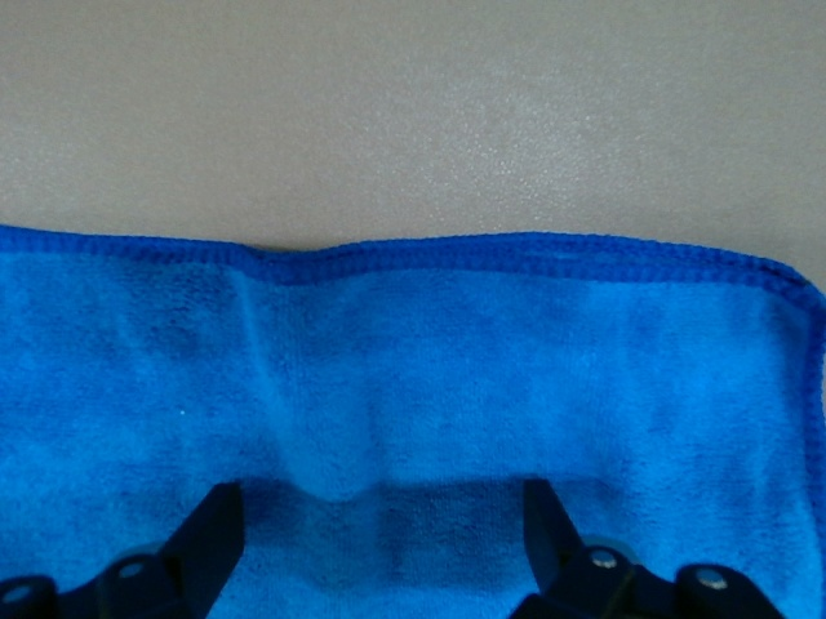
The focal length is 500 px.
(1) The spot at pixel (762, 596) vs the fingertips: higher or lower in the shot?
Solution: lower
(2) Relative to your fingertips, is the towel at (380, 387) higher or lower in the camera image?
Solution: higher
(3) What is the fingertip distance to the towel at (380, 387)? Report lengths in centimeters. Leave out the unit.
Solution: 4.6
